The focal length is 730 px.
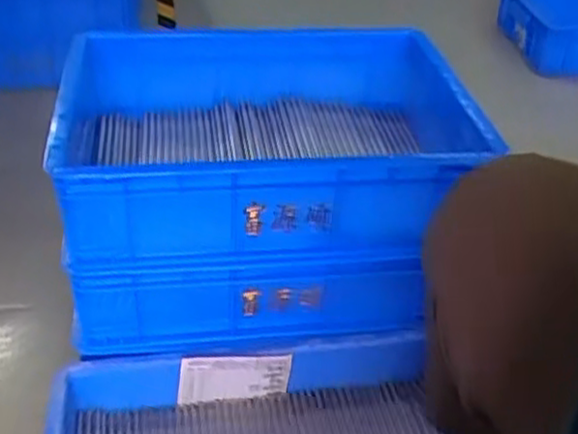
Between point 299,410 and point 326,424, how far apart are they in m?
0.031

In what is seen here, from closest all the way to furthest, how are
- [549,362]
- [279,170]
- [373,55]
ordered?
[549,362] < [279,170] < [373,55]

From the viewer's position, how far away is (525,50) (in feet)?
4.924

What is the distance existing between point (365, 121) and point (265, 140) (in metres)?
0.119

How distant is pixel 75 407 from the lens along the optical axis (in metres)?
0.686

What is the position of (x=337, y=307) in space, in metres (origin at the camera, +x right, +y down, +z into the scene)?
(0.048, 0.089, 0.723)

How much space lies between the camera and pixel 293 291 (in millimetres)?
700

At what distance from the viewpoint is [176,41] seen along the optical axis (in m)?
0.779

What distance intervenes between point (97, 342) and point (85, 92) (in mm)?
265

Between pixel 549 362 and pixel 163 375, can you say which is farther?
pixel 163 375

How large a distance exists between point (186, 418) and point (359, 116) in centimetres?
37.0

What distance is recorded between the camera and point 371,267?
692 mm

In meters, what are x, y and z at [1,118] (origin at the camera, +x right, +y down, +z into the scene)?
(-0.471, -0.161, 1.197)

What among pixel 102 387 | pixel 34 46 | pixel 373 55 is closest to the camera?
pixel 102 387

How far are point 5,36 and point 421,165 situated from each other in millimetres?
778

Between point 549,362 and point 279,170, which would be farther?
point 279,170

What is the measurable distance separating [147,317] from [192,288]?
5.5 cm

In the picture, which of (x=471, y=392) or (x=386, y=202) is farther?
(x=386, y=202)

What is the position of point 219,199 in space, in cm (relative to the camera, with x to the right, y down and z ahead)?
(-5.9, -1.5, 62.4)

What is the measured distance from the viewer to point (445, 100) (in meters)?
0.767

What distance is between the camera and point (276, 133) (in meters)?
0.843

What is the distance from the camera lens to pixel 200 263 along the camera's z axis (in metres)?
0.664

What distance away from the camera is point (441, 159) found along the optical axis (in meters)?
0.629
